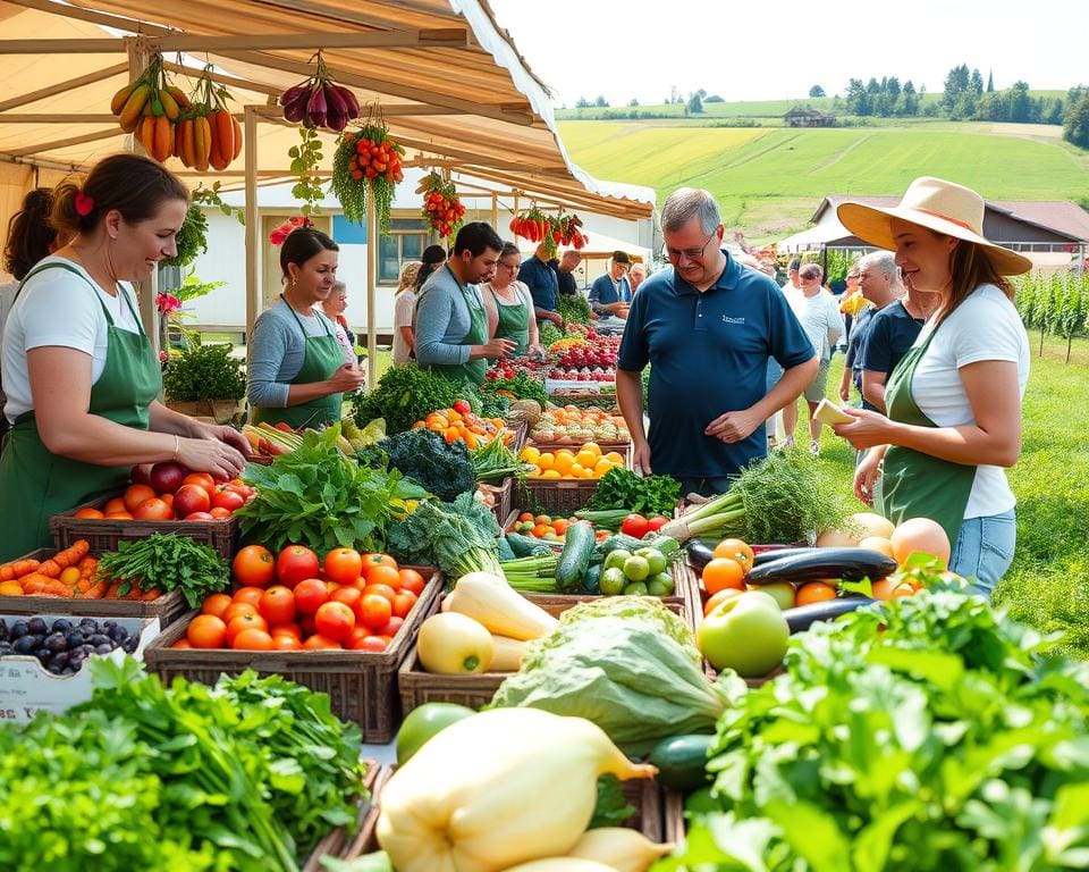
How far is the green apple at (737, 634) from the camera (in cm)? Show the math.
Opposite edges: (696, 634), (789, 634)
Actual span ~ 20.9 cm
Span in pixels = 789 - 696 = 93 px
Focal length ~ 1020 px
Distance = focal length * actual span / span in pixels = 1020 * 20.9 / 93 = 229.2 cm
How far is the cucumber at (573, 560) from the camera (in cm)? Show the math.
Opposite edges: (585, 520), (564, 591)
Actual span ~ 24.0 cm
Span in pixels = sqrt((585 - 564)**2 + (591 - 520)**2) = 74 px
Distance = focal length * actual span / span in pixels = 1020 * 24.0 / 74 = 330.8 cm
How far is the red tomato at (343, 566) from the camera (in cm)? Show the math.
Opposite edges: (323, 566), (362, 566)
Actual span ~ 11.2 cm
Span in pixels = 362 - 323 = 39 px
Distance = focal length * actual span / span in pixels = 1020 * 11.2 / 39 = 292.9 cm
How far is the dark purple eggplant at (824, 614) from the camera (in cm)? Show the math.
Opposite edges: (787, 626), (872, 598)
Actual span ~ 21.5 cm
Span in pixels = sqrt((872 - 787)**2 + (626 - 598)**2) = 89 px
Distance = focal length * actual span / span in pixels = 1020 * 21.5 / 89 = 246.4 cm
